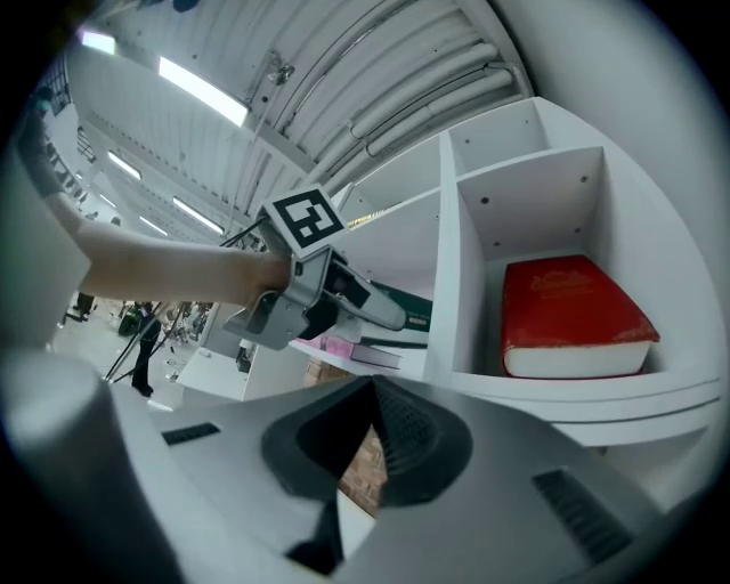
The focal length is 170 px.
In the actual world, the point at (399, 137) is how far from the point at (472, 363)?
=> roughly 1.27 m
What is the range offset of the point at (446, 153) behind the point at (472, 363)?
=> roughly 0.10 m
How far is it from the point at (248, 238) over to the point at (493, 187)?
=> roughly 4.30 m
